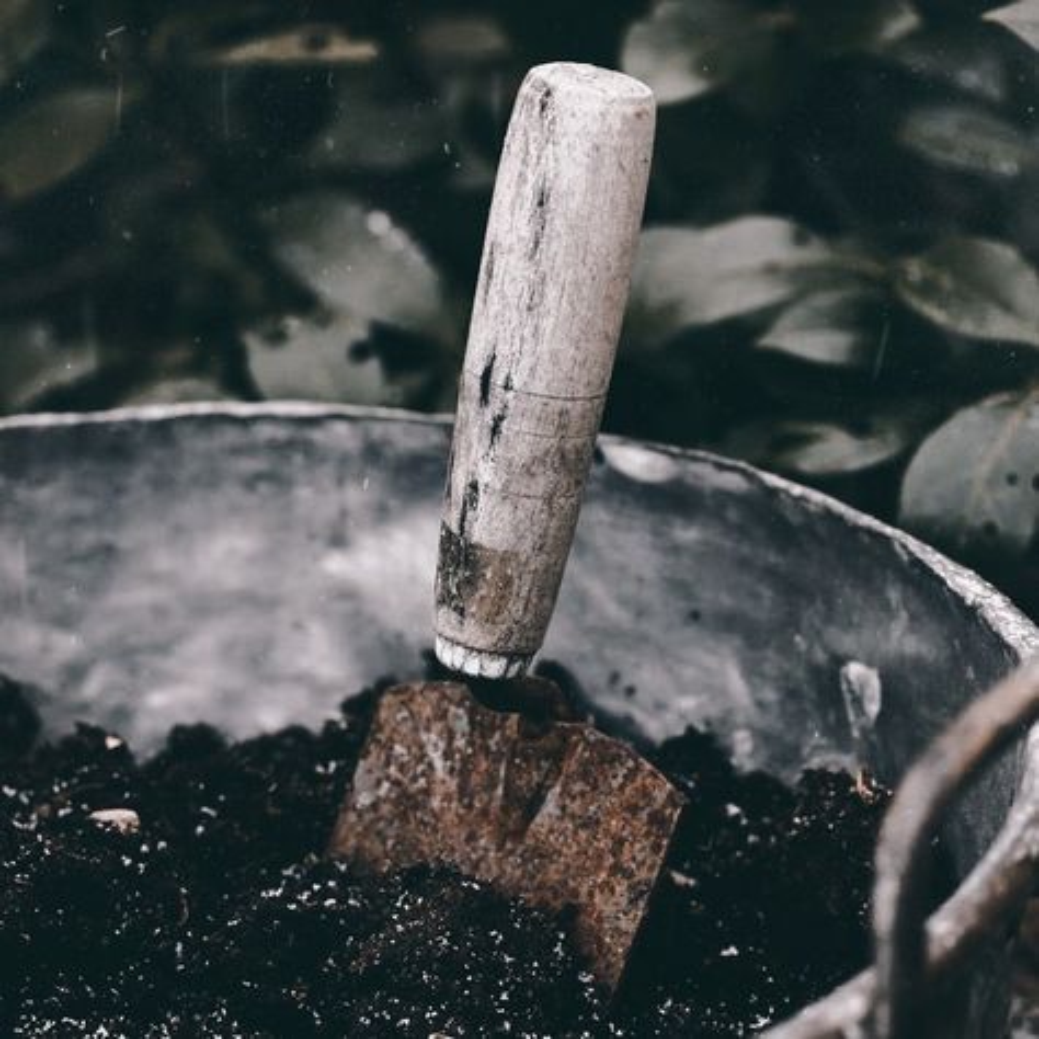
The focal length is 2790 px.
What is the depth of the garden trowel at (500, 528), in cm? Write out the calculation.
Edge pixels: (651, 92), (459, 872)
Actual size: about 16.7 cm
Size in pixels = sqrt((651 - 459)^2 + (872 - 92)^2) = 803 px
Depth = focal length * actual size / size in pixels = 2790 * 16.7 / 803 = 58.0 cm
